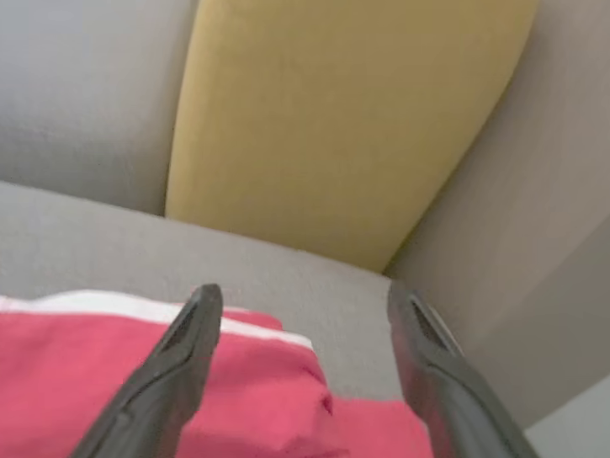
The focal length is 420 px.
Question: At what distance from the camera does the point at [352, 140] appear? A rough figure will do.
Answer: 431 mm

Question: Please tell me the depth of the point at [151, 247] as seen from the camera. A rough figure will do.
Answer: 322 mm

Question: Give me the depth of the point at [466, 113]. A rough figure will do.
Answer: 432 mm

